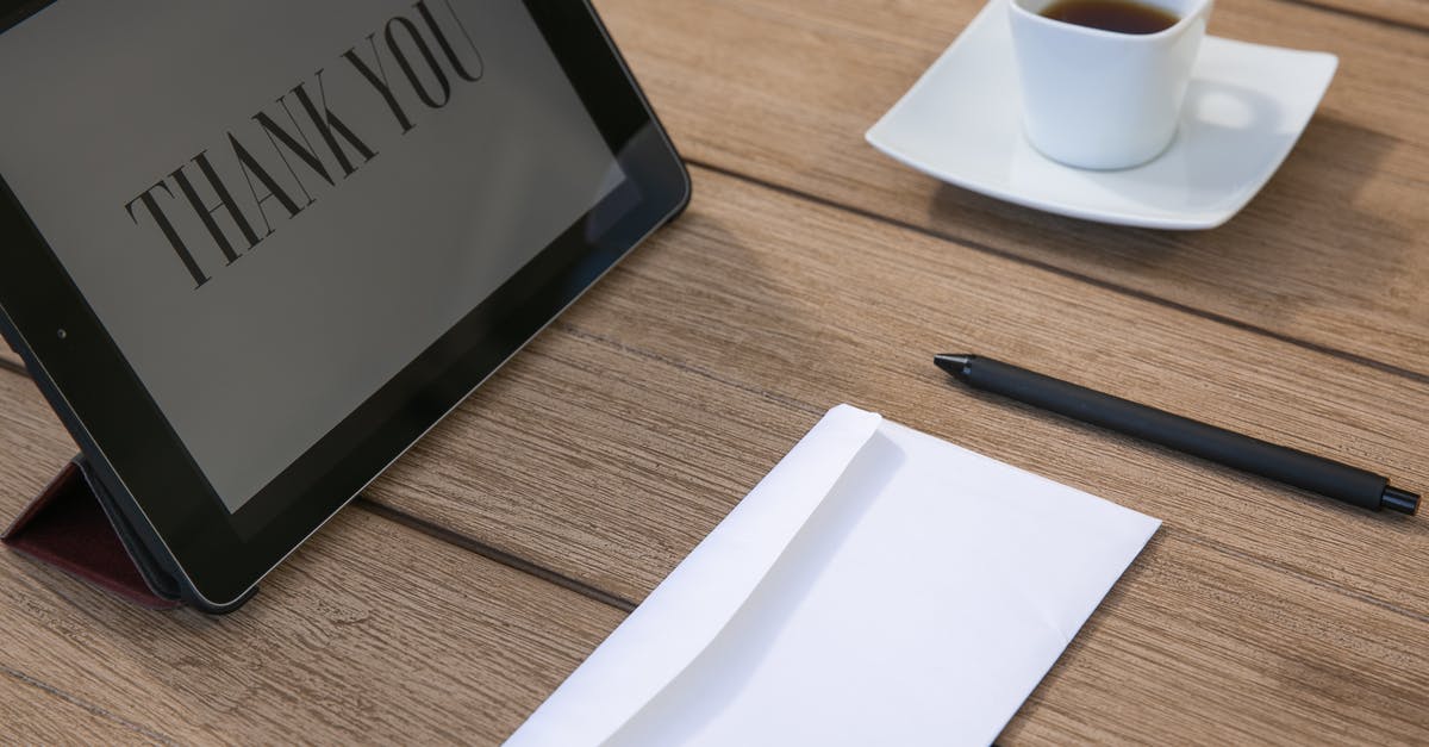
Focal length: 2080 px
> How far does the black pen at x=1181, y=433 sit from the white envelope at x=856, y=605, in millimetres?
105 mm
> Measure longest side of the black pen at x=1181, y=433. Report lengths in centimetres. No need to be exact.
14 cm
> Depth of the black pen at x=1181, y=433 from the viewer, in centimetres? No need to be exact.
56 cm
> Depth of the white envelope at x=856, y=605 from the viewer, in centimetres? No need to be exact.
53 cm
